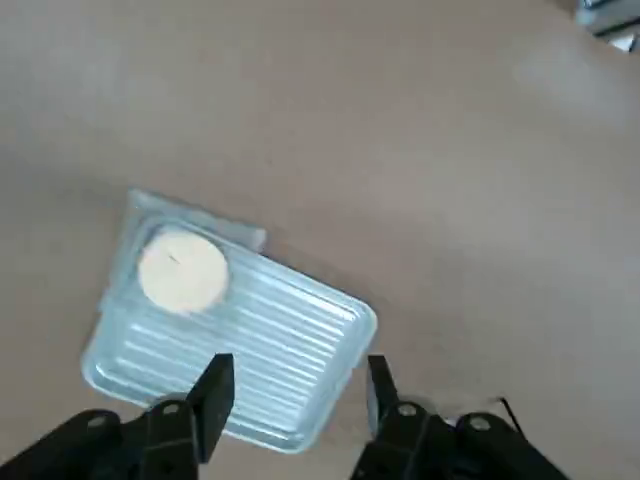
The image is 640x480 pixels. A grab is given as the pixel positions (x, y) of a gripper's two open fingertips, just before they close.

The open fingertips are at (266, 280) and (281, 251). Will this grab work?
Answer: Yes

